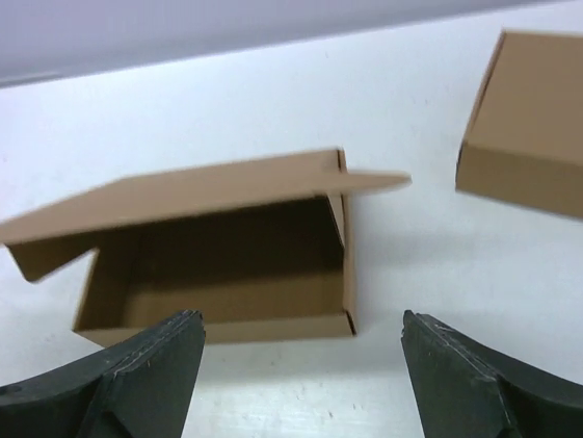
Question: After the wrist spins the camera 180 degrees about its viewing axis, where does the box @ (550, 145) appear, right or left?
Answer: left

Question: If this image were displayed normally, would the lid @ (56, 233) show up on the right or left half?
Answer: left

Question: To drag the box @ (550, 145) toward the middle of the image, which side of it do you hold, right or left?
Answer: left

